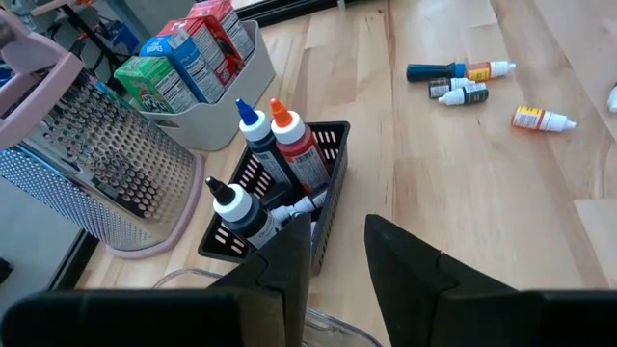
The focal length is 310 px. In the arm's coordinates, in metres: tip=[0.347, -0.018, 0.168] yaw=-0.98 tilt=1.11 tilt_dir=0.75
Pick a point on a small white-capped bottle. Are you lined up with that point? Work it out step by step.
Small white-capped bottle: pixel (534, 119)
Where the gripper would land if it went straight down: below the image
Offset right in the image ≈ 0.162 m
Offset up in the image ≈ 0.174 m
Image right, in the arm's axes = (cos(yaw), sin(yaw)) = (cos(-0.98), sin(-0.98)) = (0.557, -0.830)
Image up, in the arm's axes = (-sin(yaw), cos(yaw)) = (0.830, 0.557)
Move = offset right · image right + offset up · image up = 0.162 · (0.557, -0.830) + 0.174 · (0.830, 0.557) = (0.235, -0.038) m
Goal = tip + move = (0.347, -0.018) + (0.235, -0.038) = (0.582, -0.056) m
Length of the move = √(0.235² + (-0.038)²) = 0.238 m
Lined up (within 0.02 m)? 0.238 ≥ 0.02, so no
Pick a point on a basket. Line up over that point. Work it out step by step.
Basket: pixel (222, 246)
Where the gripper would land if it went straight down: below the image
Offset right in the image ≈ -0.142 m
Offset up in the image ≈ 0.089 m
Image right, in the arm's axes = (cos(yaw), sin(yaw)) = (cos(-0.98), sin(-0.98)) = (0.557, -0.830)
Image up, in the arm's axes = (-sin(yaw), cos(yaw)) = (0.830, 0.557)
Move = offset right · image right + offset up · image up = -0.142 · (0.557, -0.830) + 0.089 · (0.830, 0.557) = (-0.005, 0.167) m
Goal = tip + move = (0.347, -0.018) + (-0.005, 0.167) = (0.342, 0.149) m
Length of the move = √((-0.005)² + 0.167²) = 0.167 m
Already lined up (within 0.02 m)? 0.167 ≥ 0.02, so no
